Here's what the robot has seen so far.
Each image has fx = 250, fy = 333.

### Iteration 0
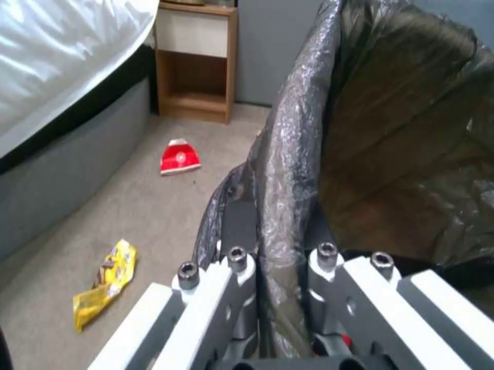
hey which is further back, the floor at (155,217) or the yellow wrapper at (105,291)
I'd go with the floor.
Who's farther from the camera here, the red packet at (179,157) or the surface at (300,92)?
It would be the red packet at (179,157).
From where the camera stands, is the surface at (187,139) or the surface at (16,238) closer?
The surface at (16,238) is closest.
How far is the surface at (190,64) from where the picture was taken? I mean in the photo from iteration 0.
Maybe 1601 mm.

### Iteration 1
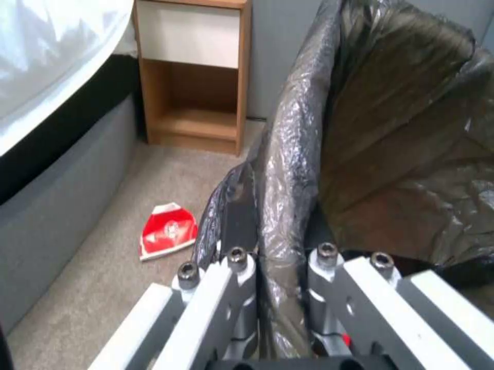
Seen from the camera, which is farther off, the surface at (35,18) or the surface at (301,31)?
My answer is the surface at (301,31).
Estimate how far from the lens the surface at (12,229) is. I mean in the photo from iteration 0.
About 577 mm from the camera.

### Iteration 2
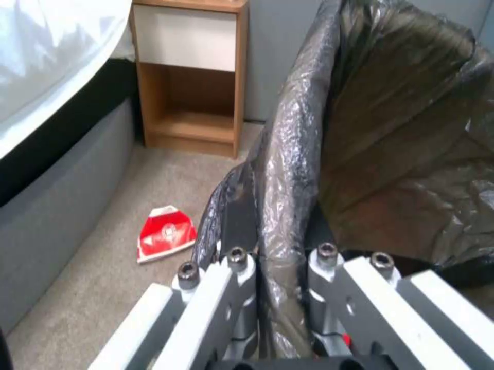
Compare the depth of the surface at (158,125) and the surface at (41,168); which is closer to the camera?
The surface at (41,168) is closest.

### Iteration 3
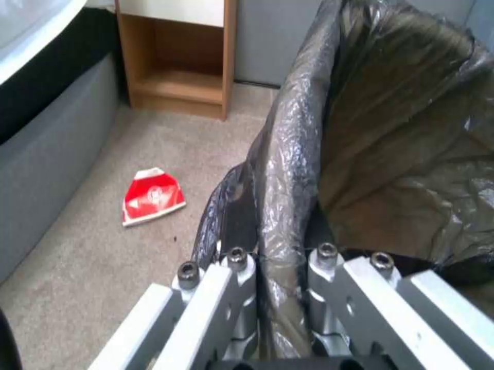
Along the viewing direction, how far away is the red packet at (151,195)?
675 mm from the camera.

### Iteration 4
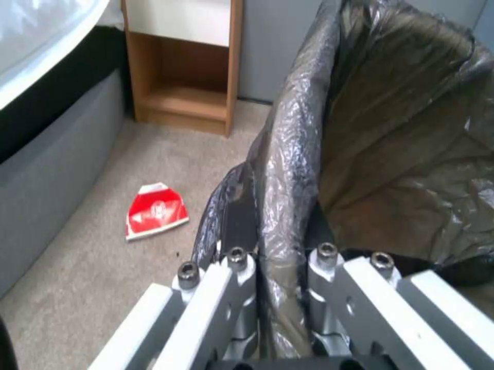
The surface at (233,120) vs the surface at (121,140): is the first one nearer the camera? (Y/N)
N
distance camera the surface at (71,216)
Roughly 649 mm.
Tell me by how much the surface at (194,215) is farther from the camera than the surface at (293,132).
Around 616 mm, I think.

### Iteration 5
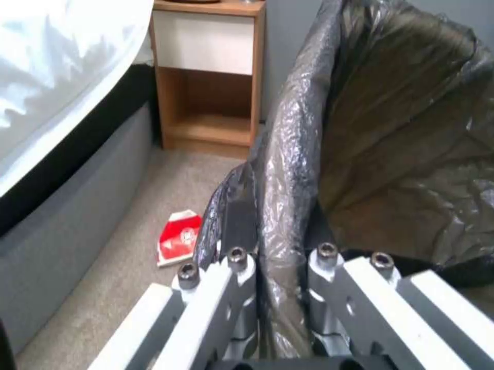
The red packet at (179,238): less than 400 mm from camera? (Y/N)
N
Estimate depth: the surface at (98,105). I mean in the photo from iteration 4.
The surface at (98,105) sits about 725 mm away.
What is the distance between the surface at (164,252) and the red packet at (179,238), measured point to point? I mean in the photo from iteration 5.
I get 46 mm.
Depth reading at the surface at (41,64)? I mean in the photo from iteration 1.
The surface at (41,64) sits about 440 mm away.
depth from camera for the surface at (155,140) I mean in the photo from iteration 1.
1075 mm from the camera.
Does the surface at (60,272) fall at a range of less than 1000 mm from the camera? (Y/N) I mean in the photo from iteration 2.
Y
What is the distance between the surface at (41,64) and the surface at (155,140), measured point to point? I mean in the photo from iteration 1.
My estimate is 636 mm.
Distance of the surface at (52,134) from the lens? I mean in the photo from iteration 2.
I'd estimate 547 mm.
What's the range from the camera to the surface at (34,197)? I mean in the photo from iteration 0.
610 mm.
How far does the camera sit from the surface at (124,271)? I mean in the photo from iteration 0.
About 625 mm.
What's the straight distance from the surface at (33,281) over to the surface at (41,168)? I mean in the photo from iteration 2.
Just about 176 mm.
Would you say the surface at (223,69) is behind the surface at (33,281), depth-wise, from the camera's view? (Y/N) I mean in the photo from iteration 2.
Y
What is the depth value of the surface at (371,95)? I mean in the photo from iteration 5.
196 mm.
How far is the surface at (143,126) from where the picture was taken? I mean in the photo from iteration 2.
The depth is 1042 mm.
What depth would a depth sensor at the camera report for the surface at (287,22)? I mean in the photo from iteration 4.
The surface at (287,22) sits about 1114 mm away.
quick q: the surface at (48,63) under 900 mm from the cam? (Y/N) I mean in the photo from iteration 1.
Y
